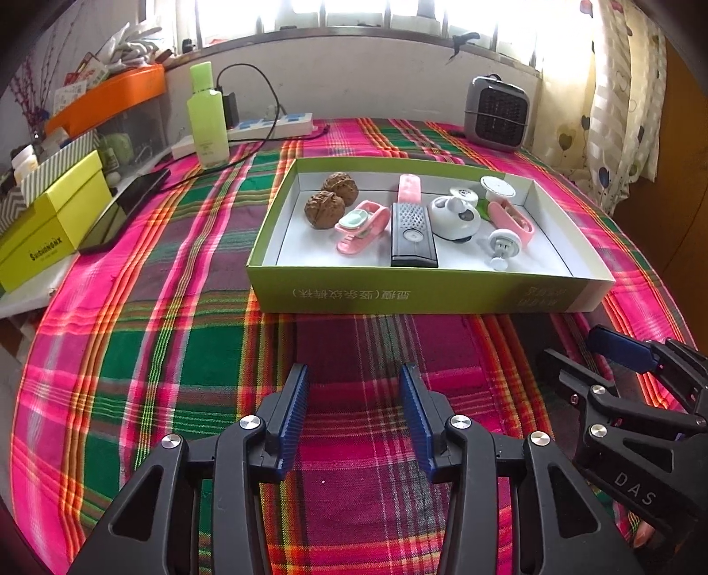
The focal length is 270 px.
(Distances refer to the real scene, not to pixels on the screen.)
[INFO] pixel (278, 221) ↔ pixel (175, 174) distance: 0.288 metres
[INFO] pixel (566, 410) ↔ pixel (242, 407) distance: 0.175 metres
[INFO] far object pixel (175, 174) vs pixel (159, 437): pixel (175, 174)
